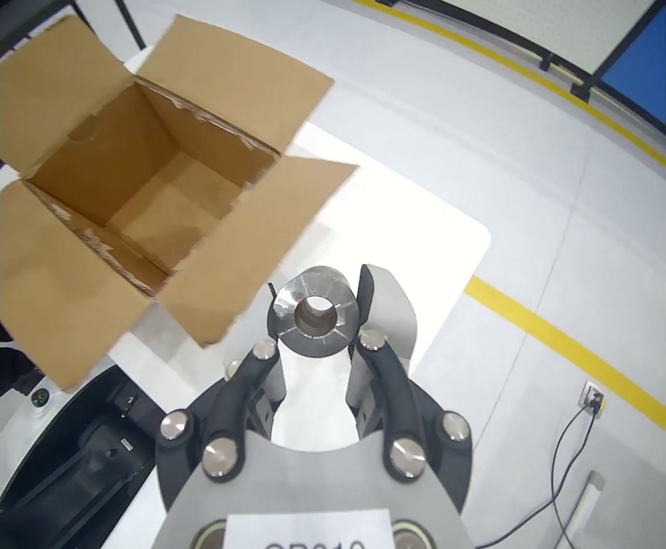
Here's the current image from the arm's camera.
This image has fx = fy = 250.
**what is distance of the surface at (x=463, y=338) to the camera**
approx. 97.2 centimetres

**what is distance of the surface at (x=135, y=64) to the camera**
approx. 60.8 centimetres

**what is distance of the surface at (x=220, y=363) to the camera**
approx. 39.6 centimetres

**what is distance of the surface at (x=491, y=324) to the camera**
approx. 100.0 centimetres

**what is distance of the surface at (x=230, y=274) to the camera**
approx. 24.7 centimetres

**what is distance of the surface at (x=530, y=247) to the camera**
approx. 113.9 centimetres

